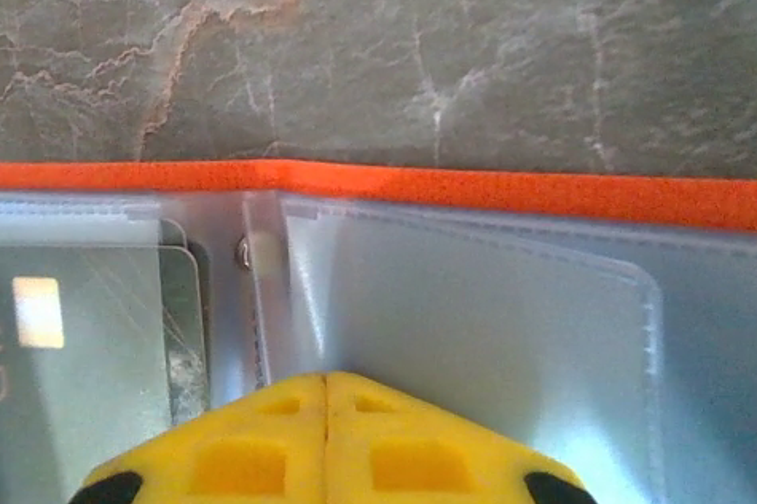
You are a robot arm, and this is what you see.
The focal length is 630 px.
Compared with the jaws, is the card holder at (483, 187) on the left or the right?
right
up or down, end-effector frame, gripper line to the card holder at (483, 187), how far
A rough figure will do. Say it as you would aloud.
four centimetres up
